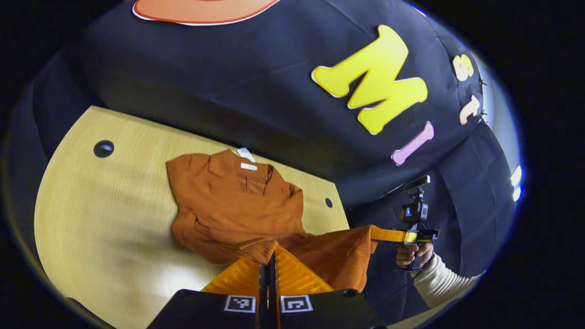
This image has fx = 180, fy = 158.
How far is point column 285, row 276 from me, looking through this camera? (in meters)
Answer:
Point column 285, row 276 is at a depth of 0.086 m.
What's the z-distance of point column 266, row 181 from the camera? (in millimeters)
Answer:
In camera coordinates, point column 266, row 181 has a depth of 526 mm.
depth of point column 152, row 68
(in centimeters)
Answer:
Point column 152, row 68 sits 19.5 cm from the camera.
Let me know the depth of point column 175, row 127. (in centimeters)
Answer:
In this image, the depth of point column 175, row 127 is roughly 38.5 cm.
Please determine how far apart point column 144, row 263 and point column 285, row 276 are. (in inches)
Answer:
Point column 144, row 263 and point column 285, row 276 sit about 11.8 in from each other.
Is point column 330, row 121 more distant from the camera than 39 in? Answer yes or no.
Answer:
No
